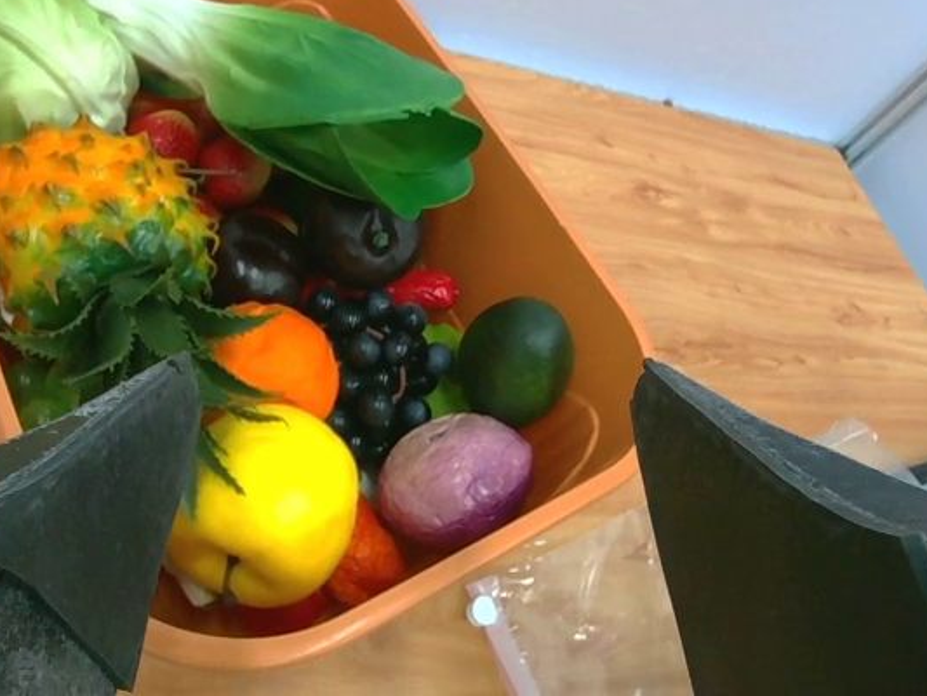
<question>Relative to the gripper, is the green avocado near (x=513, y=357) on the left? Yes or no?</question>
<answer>no</answer>
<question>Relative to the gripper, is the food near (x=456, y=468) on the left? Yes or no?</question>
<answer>no</answer>
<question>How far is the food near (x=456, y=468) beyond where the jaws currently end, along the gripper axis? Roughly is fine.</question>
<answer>6 cm</answer>
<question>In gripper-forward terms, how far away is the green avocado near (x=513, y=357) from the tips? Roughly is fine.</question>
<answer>12 cm</answer>
